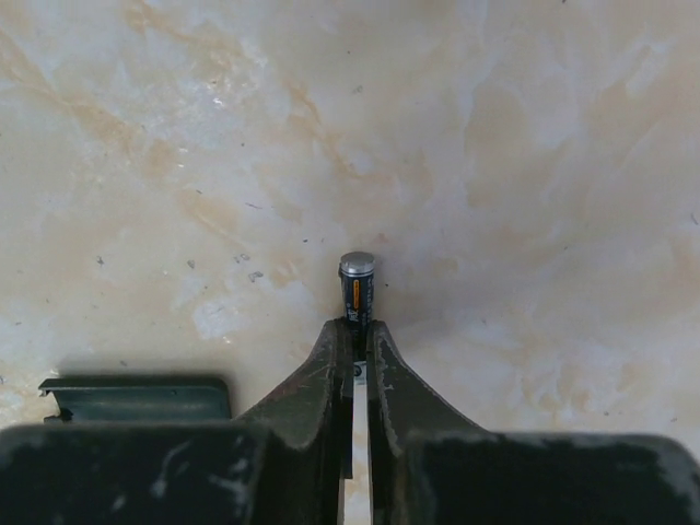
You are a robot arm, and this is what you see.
The distance from the camera to pixel [658, 393] is 16.9 centimetres.
Taking depth into account, pixel [442, 318] and pixel [446, 32] are 8.4 centimetres apart.
The picture puts pixel [672, 168] at a depth of 13.5 centimetres.
Seen from the camera, pixel [177, 310] lies at a depth of 14.8 centimetres.
Relative to the camera, pixel [446, 32] sits at a depth of 11.9 centimetres.
